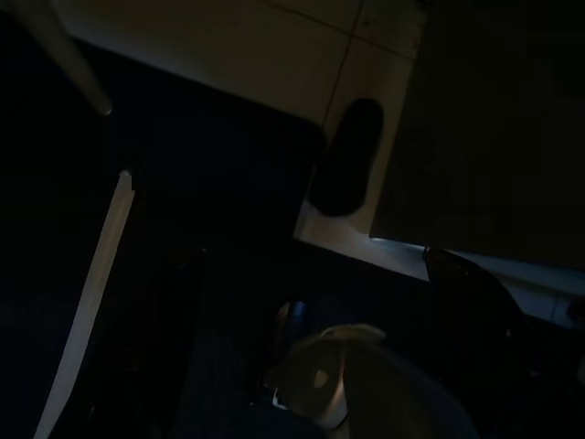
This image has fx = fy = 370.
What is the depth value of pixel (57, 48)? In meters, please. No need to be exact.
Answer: 0.40m
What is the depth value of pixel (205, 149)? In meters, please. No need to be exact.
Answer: 0.63m
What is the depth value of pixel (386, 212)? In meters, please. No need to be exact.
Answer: 0.62m
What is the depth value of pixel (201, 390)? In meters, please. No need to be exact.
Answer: 0.62m
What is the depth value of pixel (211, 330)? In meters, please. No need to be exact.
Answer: 0.62m
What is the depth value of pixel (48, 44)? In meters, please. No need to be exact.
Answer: 0.39m
